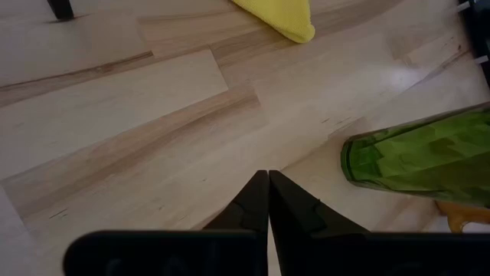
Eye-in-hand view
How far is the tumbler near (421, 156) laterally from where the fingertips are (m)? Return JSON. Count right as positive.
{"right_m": 0.14}
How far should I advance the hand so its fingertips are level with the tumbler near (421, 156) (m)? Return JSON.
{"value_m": 0.09}
